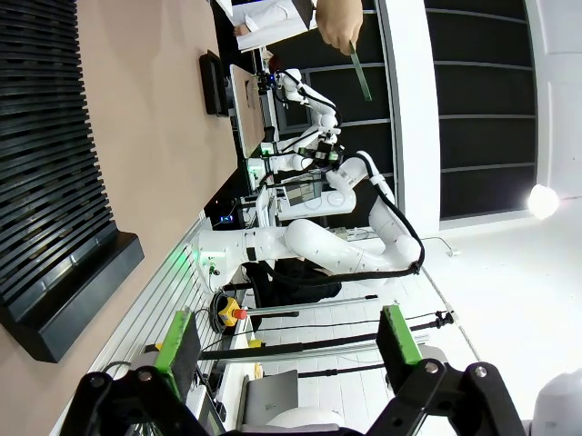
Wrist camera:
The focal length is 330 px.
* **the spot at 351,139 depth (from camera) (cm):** 495
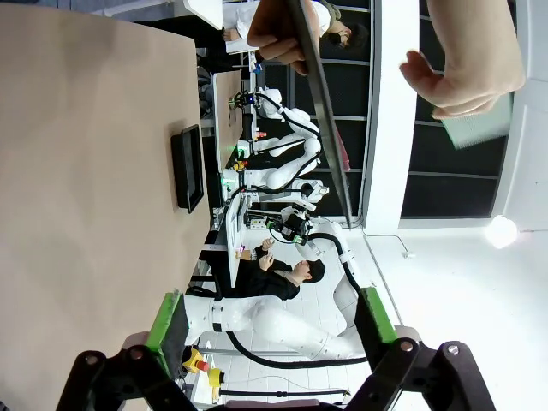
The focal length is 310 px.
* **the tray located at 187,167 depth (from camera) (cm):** 71
